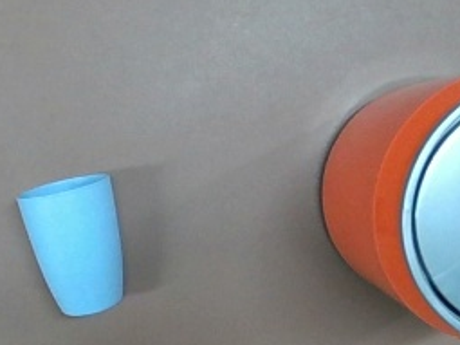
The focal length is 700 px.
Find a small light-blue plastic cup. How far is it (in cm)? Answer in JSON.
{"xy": [69, 214], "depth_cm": 53.5}
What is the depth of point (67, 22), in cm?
58.3
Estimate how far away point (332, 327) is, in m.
0.624
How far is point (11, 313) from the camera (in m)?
0.624
